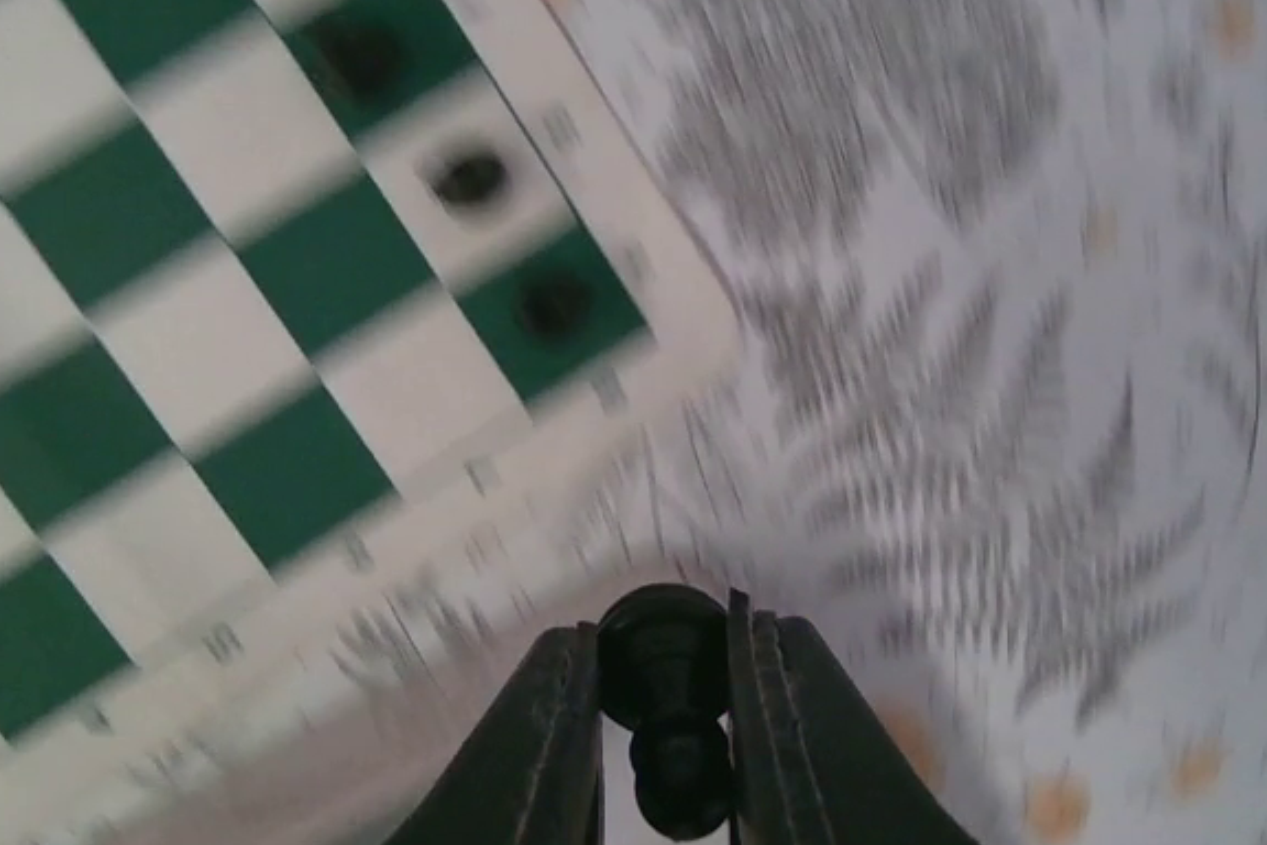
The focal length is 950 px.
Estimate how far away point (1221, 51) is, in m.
0.251
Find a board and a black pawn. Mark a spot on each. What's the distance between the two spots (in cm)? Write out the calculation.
Board: at (225, 293), depth: about 22.3 cm
Black pawn: at (471, 179), depth: about 22.8 cm
Offset across the image: about 6.4 cm
Depth offset = 22.8 - 22.3 = 0.5 cm
Total distance = sqrt(offset across the image^2 + depth offset^2) = sqrt(6.4^2 + 0.5^2) = 6.4 cm
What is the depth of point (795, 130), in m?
0.238
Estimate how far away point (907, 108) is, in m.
0.242
